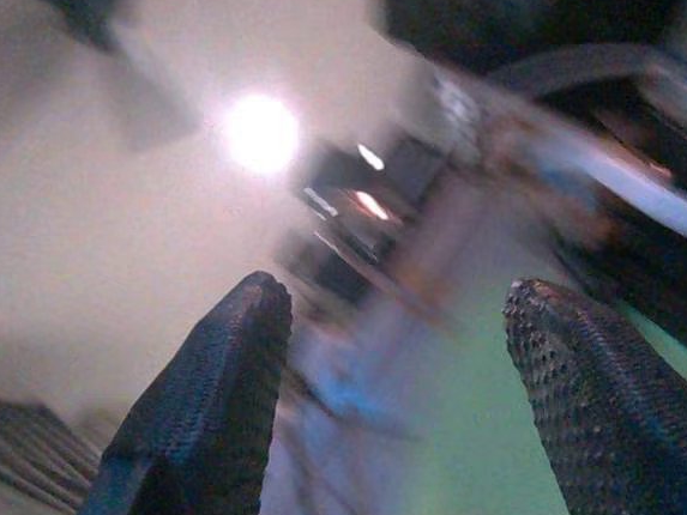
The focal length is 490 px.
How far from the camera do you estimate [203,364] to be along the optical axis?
0.231 feet

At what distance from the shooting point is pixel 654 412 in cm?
6.0

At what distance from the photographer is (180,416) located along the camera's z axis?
0.208ft

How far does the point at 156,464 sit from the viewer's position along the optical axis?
5.9 centimetres

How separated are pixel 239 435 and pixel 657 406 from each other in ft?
0.188

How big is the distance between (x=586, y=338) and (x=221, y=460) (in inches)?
2.23

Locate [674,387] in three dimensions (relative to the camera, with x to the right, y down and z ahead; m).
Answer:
(0.044, 0.017, 0.062)

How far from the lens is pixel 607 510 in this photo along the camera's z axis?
0.208 feet

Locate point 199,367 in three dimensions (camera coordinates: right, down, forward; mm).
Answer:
(-21, 16, 70)

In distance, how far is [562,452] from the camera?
7.6 centimetres

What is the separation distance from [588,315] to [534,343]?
1.4 cm

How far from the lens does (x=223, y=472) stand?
0.217 ft

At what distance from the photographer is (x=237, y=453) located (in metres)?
0.070

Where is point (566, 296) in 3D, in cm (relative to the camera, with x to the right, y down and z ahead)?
(3.9, 0.7, 8.3)

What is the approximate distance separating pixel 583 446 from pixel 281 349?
54mm

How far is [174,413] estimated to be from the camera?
0.210ft

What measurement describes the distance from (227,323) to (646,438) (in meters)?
0.061

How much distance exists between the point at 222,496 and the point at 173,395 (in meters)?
0.015
